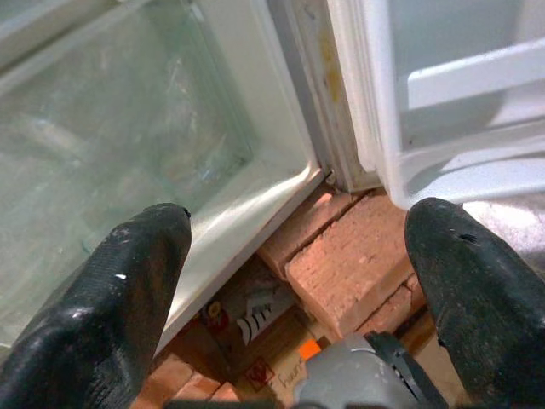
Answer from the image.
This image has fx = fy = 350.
Q: please estimate depth for the bricks at x=358, y=265
Don't use digits.
A: thirty-nine centimetres
Q: The spot at x=526, y=275 is less than 15 centimetres from camera, true? Reply YES or NO.
A: YES
Q: Depth reading at the spot at x=461, y=365? Don't use digits.
A: eight centimetres
Q: The spot at x=103, y=144 or the spot at x=411, y=95, which one's closer?
A: the spot at x=411, y=95
Q: Is the spot at x=134, y=267 at less than 4.1 centimetres from the camera? Reply YES or NO.
A: NO
Q: Work out which of the spot at x=227, y=33 and the spot at x=495, y=349 is closer to the camera.
A: the spot at x=495, y=349
